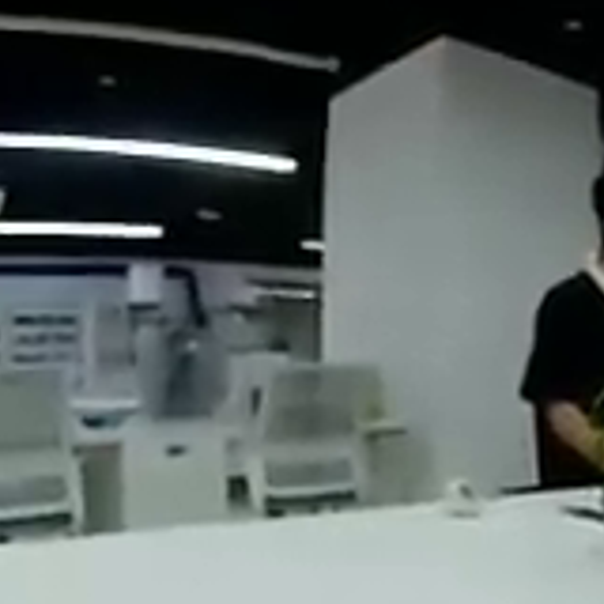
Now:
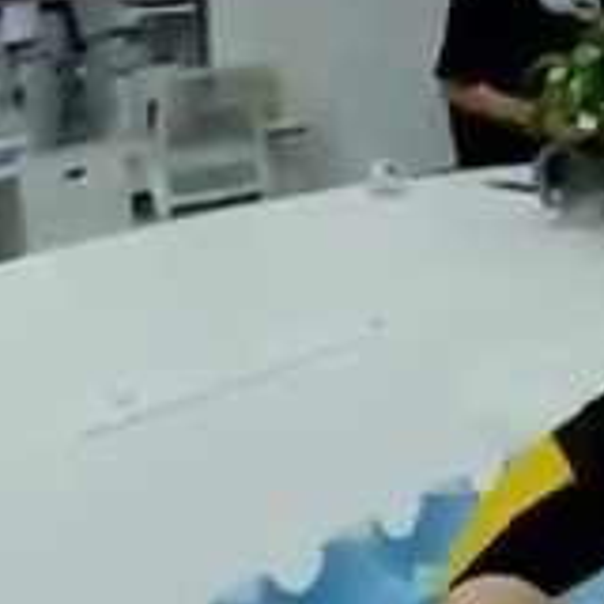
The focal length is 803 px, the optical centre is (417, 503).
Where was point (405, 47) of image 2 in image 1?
[503, 353]
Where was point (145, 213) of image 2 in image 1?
[239, 499]
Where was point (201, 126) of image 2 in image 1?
[301, 420]
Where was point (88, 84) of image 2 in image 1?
[198, 360]
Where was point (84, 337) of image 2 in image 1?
out of view
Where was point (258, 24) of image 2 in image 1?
[364, 320]
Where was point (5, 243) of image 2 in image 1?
[99, 507]
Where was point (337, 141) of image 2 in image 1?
[434, 445]
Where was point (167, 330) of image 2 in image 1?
out of view
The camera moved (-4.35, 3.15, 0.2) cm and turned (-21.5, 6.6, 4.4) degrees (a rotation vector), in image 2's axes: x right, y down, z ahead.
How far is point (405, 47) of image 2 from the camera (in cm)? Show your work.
Match in image 1: (503, 353)
Lens distortion: too large to triangulate
Depth by eye ≈ 294.1 cm
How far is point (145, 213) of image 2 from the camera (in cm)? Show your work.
Match in image 1: (239, 499)
Lens distortion: too large to triangulate
Depth by eye ≈ 257.8 cm
